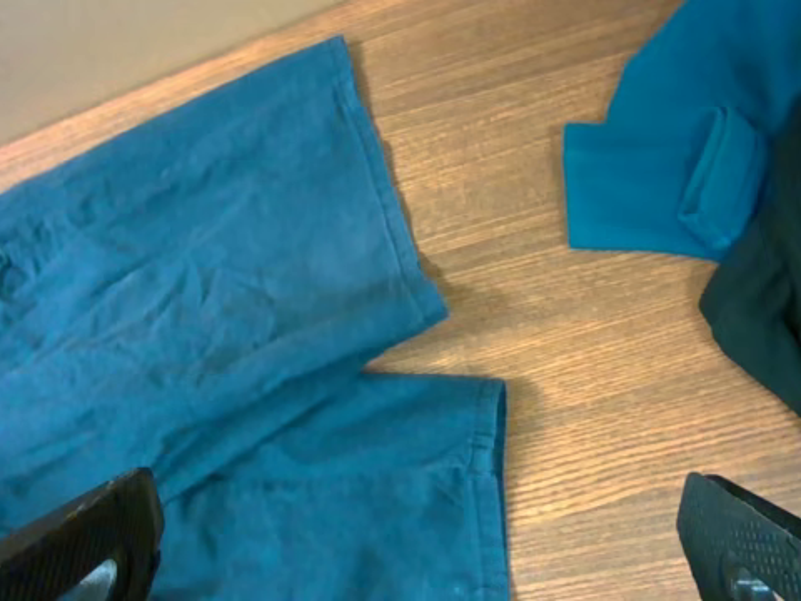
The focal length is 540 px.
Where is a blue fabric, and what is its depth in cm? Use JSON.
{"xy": [664, 167], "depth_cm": 30.3}
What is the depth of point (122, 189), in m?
0.397
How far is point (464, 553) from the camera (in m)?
0.267
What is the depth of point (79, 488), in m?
0.307
